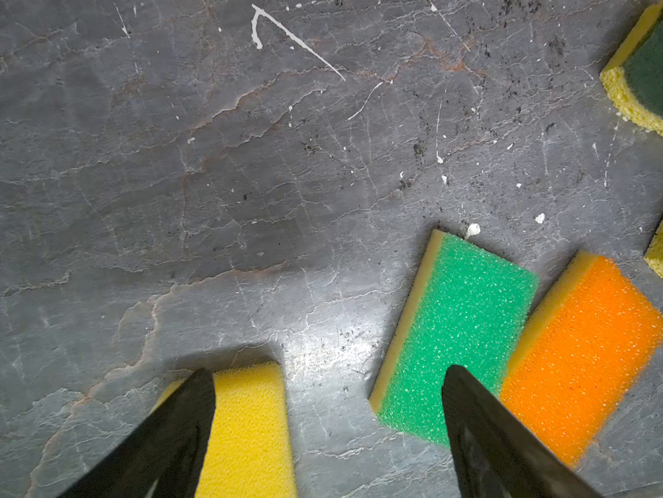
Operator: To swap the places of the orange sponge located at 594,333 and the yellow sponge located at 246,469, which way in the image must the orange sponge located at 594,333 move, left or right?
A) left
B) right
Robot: A
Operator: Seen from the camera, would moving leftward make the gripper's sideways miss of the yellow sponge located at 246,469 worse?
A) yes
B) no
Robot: B
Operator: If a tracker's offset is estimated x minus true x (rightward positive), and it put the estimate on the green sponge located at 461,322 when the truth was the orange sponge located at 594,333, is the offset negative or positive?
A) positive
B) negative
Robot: B
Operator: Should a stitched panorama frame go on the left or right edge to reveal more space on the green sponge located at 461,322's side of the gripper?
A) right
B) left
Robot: A
